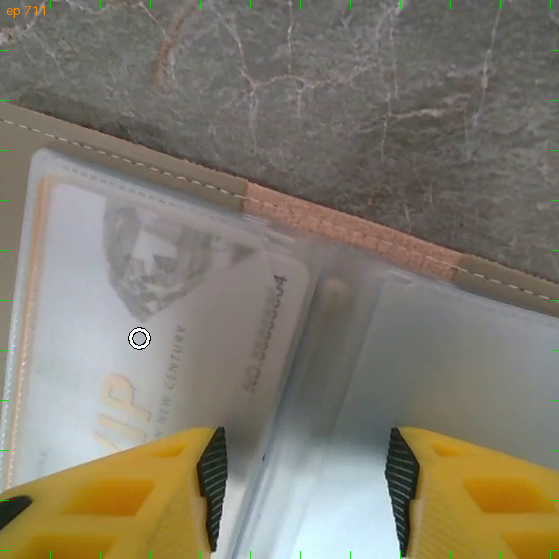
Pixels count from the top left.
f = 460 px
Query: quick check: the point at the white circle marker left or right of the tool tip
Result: left
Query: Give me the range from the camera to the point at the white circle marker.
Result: roughly 10.2 centimetres
